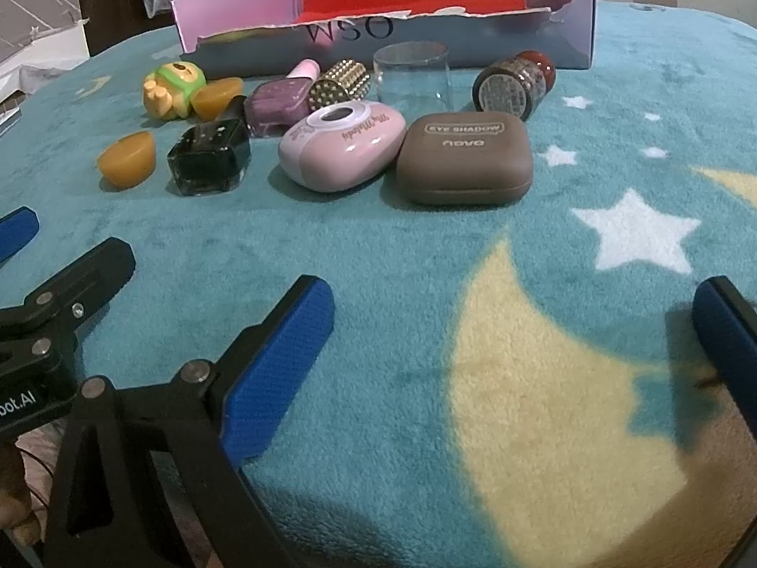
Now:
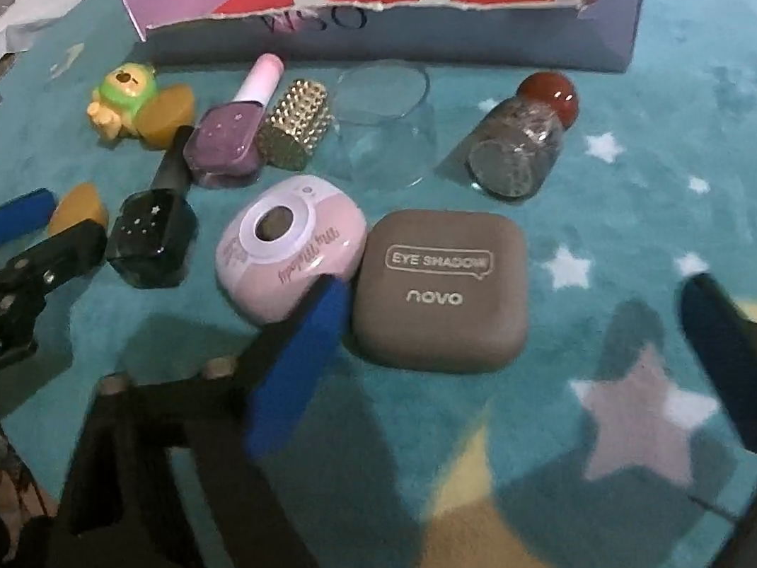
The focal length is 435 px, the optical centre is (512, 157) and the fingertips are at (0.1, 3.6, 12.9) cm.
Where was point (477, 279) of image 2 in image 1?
[493, 134]
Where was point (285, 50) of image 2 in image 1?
[319, 60]
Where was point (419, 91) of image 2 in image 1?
[441, 51]
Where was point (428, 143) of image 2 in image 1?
[445, 104]
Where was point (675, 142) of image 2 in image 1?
[632, 98]
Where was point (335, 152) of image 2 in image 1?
[377, 94]
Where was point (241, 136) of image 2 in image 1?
[296, 93]
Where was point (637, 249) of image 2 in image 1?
[610, 145]
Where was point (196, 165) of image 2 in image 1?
[252, 114]
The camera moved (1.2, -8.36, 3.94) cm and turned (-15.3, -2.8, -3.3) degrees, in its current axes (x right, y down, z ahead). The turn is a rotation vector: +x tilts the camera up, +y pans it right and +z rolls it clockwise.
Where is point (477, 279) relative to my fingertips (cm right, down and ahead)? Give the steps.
Match in image 1: (493, 134)
Lens distortion: small
Without the rotation = (493, 134) rotated by (15.3, 2.8, 3.3) degrees = (519, 13)
Shift in y = 13 - 279 = -266 px
Pixels from centre = 13 - 157 = -144 px
Depth = (focal length * move down - pixels from centre * move ahead) / shift = (435 * (-8.36) - (-144) * 3.94) / (-266) = (-3636.6 - (-567.36)) / (-266) = -3069.24 / (-266) = 11.5 cm
Right of the camera = (x - centre x) * depth / focal length = (477 - 512) * 11.5 / 435 = -0.9 cm
Down from the camera = (y - centre y) * depth / focal length = (279 - 157) * 11.5 / 435 = 3.2 cm
From the fingertips = (right, down, depth) - fingertips = (-0.9, 3.2, 11.5) - (0.1, 3.6, 12.9) = (-1.0, -0.4, -1.4) cm
Between the fingers? yes
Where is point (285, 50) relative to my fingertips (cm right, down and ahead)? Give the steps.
Match in image 1: (319, 60)
Lens distortion: significant, but it mostly cancels in the depth
Without the rotation = (319, 60) rotated by (15.3, 2.8, 3.3) degrees = (335, -81)
Shift in y = -81 - 50 = -131 px
Pixels from centre = -81 - 157 = -238 px
Depth = (focal length * move down - pixels from centre * move ahead) / shift = (435 * (-8.36) - (-238) * 3.94) / (-131) = (-3636.6 - (-937.72)) / (-131) = -2698.88 / (-131) = 20.6 cm
Right of the camera ~ -12.2 cm
Down from the camera ~ -5.8 cm
From the fingertips = (right, down, depth) - fingertips = (-12.2, -5.8, 20.6) - (0.1, 3.6, 12.9) = (-12.3, -9.4, 7.7) cm
Between the fingers? no
